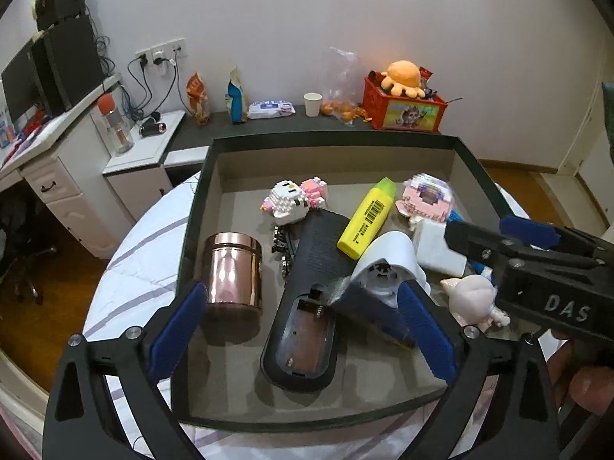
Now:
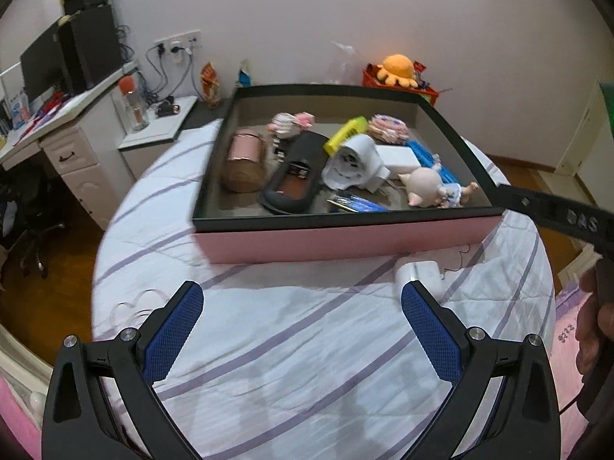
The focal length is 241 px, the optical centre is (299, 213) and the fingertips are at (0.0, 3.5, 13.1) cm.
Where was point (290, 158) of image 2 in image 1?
[298, 279]
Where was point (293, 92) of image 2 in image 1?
[295, 143]
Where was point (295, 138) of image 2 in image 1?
[300, 222]
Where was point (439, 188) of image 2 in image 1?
[491, 311]
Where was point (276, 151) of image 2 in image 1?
[275, 249]
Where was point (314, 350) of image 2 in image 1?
out of view
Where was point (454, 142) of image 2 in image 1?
[498, 207]
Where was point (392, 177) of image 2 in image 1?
[430, 279]
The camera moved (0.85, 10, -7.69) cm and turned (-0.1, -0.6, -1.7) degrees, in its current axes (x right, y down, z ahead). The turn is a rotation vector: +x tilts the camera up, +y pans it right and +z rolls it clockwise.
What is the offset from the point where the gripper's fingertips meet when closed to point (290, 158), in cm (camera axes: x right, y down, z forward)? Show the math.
In image 1: (298, 279)
Lens distortion: small
With the camera's turn undone = (298, 279) rotated by (0.1, 0.6, 1.7) degrees = (299, 279)
Parallax in y = 279 - 158 = 121 px
Pixels from centre = 279 - 213 = 66 px
Depth = (focal length * move down - pixels from centre * move ahead) / parallax = (241 * 10 - 66 * (-7.69)) / 121 = (2410 - (-507.54)) / 121 = 2917.54 / 121 = 24.1 cm
Right of the camera = (x - centre x) * depth / focal length = (290 - 299) * 24.1 / 241 = -0.9 cm
Down from the camera = (y - centre y) * depth / focal length = (158 - 213) * 24.1 / 241 = -5.5 cm
From the fingertips = (right, down, depth) - fingertips = (-0.9, -5.5, 24.1) - (0.0, 3.5, 13.1) = (-0.9, -9.0, 11.0) cm
Between the fingers? no
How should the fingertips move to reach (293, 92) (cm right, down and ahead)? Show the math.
In image 1: (295, 143)
Lens distortion: too large to triangulate
Depth ≈ 30.7 cm
Right of the camera ≈ -0.9 cm
Down from the camera ≈ -16.9 cm
From the fingertips = (right, down, depth) - fingertips = (-0.9, -16.9, 30.7) - (0.0, 3.5, 13.1) = (-0.9, -20.4, 17.6) cm
Between the fingers? no
